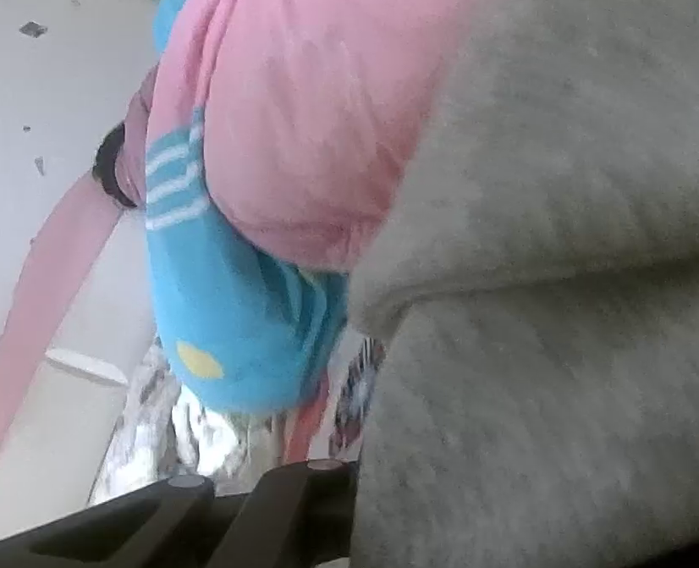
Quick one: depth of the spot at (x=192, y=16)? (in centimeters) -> 47.2 centimeters from the camera.
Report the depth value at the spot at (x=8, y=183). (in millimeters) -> It's 1540 millimeters away.
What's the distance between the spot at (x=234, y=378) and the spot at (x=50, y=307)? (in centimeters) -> The distance is about 95.5 centimeters.
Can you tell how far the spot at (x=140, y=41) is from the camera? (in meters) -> It's about 2.132 meters away.
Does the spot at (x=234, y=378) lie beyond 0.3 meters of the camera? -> yes
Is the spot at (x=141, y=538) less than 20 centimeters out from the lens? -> yes
